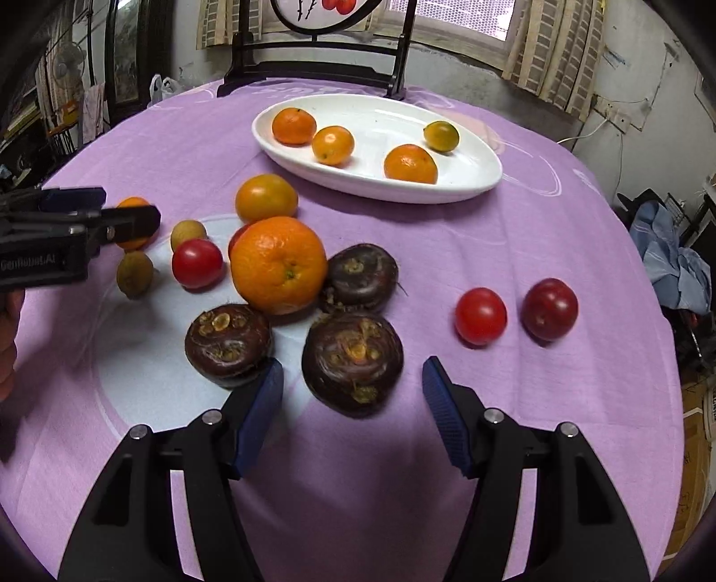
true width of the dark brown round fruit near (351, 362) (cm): 4.1
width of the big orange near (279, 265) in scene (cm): 4.3
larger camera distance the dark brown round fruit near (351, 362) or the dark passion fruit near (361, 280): dark passion fruit
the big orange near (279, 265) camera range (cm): 11.1
